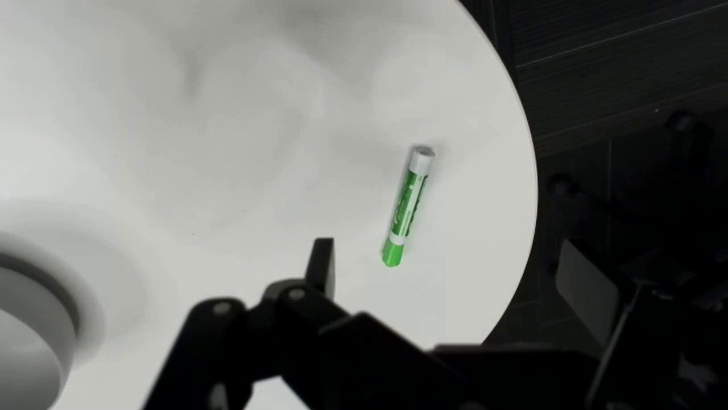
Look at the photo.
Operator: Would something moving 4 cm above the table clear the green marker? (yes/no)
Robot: Yes.
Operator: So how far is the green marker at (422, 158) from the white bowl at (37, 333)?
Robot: Roughly 34.3 cm.
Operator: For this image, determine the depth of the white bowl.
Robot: Roughly 33.8 cm.
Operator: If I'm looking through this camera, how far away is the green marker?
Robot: Roughly 34.6 cm.
